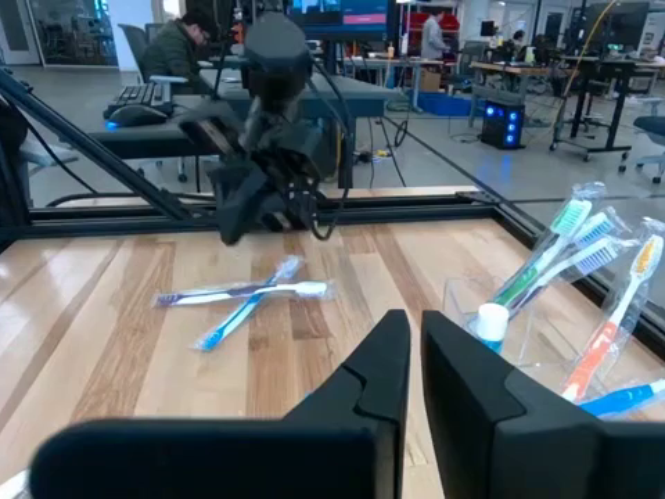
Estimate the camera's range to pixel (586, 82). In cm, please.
That's 443.5 centimetres.
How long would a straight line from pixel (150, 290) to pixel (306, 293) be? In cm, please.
I'd say 18.1 centimetres.
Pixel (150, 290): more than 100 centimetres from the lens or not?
no
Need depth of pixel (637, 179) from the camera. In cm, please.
It's roughly 390.8 centimetres from the lens.
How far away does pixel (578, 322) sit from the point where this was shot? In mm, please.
482 millimetres, roughly.
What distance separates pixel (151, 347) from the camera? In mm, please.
Somewhere near 446 millimetres.
